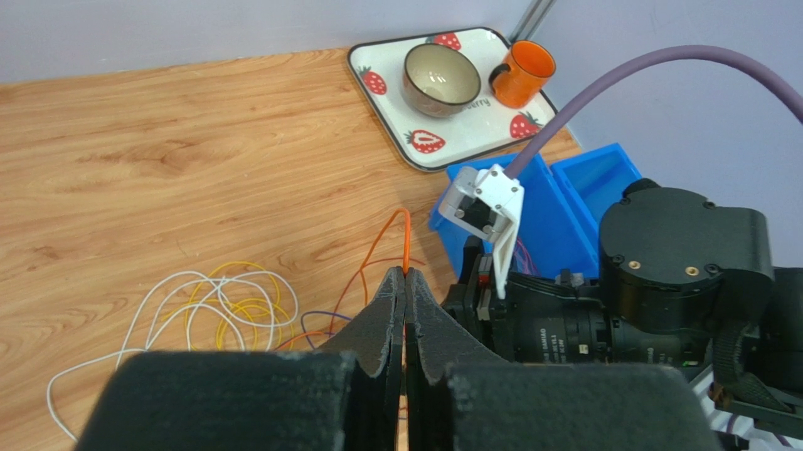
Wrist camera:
To get to the strawberry-print tray at [436, 141] in this view, which way must the blue bin at [559, 246] slide, left or right? Answer: Left
width of the orange mug more than 4.1 centimetres? Answer: Yes
With respect to the picture, does the blue bin at [559, 246] head down or up to reach the strawberry-print tray at [436, 141]? Answer: Up
With the bowl at [441, 76] as the fixed target, is the blue bin at [559, 246] moved down or up in the image? Answer: Up
